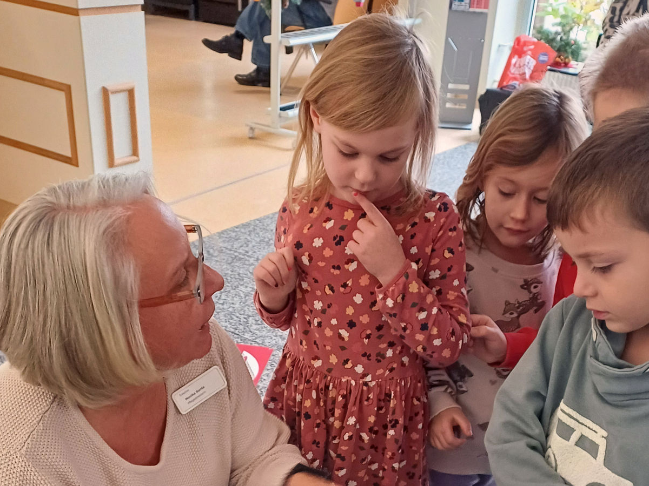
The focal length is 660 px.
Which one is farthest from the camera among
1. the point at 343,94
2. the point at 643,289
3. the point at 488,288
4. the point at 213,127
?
the point at 213,127

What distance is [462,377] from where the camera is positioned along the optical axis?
4.25 ft

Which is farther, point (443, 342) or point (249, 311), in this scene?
point (249, 311)

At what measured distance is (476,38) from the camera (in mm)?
5085

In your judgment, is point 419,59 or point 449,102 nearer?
point 419,59

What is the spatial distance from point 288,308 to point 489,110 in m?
3.99

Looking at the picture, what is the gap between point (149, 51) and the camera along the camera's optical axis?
23.2ft

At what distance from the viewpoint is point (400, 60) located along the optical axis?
1.07 meters

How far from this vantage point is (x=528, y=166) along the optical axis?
3.82 ft

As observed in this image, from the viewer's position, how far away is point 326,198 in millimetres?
1168

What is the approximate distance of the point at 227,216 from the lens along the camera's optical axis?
132 inches

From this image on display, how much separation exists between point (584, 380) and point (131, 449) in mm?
685

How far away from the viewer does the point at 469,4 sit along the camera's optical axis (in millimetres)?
4986

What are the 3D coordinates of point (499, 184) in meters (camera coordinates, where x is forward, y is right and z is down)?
(1.21, 0.33, -0.11)

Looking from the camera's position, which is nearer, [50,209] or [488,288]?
[50,209]

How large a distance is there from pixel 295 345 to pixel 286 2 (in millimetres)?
4093

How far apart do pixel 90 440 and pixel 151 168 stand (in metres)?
2.43

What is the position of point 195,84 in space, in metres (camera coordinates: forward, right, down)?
(5.90, -1.15, -1.41)

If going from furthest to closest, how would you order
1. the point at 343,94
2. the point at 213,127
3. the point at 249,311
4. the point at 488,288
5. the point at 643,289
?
1. the point at 213,127
2. the point at 249,311
3. the point at 488,288
4. the point at 343,94
5. the point at 643,289

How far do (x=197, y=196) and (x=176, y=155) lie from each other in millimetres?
713

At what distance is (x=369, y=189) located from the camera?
3.58 feet

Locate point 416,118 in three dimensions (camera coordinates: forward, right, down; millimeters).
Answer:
(1081, 151, -205)

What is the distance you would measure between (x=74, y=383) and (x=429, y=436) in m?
0.67
